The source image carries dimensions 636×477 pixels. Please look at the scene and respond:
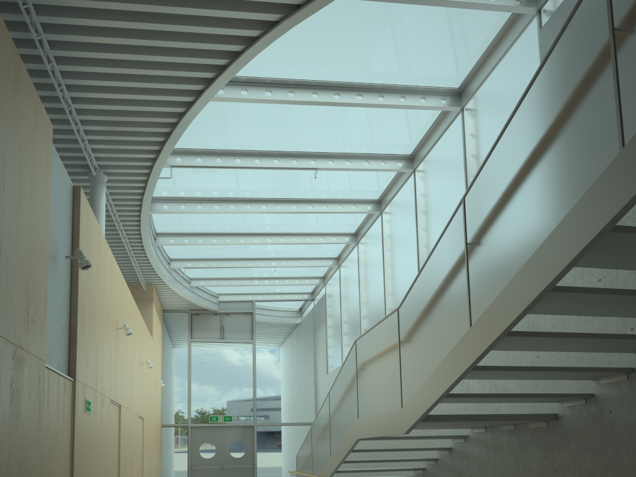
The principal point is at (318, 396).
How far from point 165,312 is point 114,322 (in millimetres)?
8859

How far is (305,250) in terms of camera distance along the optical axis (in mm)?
13091

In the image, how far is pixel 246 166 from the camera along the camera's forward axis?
828 cm

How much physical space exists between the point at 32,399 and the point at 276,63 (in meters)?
4.91

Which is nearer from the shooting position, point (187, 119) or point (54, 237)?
point (54, 237)

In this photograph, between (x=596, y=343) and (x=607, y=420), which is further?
(x=607, y=420)

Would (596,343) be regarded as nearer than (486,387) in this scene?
Yes

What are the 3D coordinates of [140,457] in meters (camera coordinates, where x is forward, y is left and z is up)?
(10.91, 3.67, -1.26)

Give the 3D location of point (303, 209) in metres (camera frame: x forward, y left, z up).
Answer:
(10.22, 0.28, 3.62)

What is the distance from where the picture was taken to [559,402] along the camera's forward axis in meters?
5.20

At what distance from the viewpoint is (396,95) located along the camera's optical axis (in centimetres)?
704

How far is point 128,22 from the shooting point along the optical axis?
487cm

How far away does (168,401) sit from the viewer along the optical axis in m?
15.9

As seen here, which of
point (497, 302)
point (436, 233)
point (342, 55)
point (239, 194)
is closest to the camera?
point (497, 302)

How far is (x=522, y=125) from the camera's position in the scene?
10.4 ft

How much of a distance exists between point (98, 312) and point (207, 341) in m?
9.89

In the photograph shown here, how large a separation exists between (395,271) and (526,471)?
5168 mm

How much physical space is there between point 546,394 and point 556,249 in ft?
6.88

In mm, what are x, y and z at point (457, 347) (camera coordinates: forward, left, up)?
(3950, -1044, 366)

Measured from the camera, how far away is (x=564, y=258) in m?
2.77

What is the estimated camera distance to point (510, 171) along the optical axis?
3.29m

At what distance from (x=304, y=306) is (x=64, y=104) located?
11672 millimetres

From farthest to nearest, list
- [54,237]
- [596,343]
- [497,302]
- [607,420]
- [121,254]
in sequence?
[121,254] > [54,237] > [607,420] > [596,343] > [497,302]
